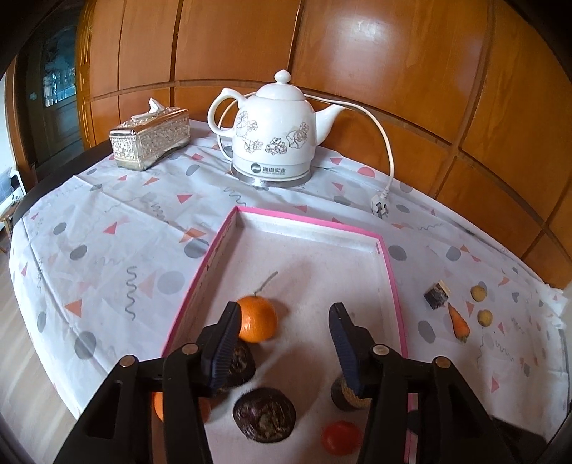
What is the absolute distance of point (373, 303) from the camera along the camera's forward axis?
219mm

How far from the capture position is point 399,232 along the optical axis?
0.297 meters

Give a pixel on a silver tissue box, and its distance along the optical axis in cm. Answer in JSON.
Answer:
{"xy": [150, 139], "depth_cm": 34.8}

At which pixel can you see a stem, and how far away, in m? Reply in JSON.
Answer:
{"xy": [265, 283], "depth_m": 0.220}

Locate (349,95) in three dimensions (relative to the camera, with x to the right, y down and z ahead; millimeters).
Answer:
(136, -316, 356)

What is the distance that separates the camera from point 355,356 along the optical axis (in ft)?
0.242

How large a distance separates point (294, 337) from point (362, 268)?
4.78 inches

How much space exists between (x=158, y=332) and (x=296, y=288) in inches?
5.63

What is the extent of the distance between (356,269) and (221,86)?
0.545 metres

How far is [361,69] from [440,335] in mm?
476

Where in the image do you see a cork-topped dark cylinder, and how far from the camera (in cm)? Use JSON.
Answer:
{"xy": [345, 394], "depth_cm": 12.8}

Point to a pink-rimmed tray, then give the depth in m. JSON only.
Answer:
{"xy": [385, 266], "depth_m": 0.227}

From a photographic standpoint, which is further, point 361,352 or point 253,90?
point 253,90

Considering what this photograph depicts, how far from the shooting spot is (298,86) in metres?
0.386

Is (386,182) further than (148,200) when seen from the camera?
Yes

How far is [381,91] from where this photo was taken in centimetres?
32.3

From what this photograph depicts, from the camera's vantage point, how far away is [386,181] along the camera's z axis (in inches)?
15.77

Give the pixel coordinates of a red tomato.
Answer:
(341,437)

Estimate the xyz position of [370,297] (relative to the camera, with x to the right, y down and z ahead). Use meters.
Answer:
(0.095, 0.053, 0.225)

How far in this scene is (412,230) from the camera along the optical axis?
32.1cm

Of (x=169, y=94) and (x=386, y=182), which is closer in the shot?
(x=386, y=182)

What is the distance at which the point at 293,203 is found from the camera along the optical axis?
323mm

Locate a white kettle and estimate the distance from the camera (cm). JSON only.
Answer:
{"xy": [274, 143], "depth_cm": 30.6}
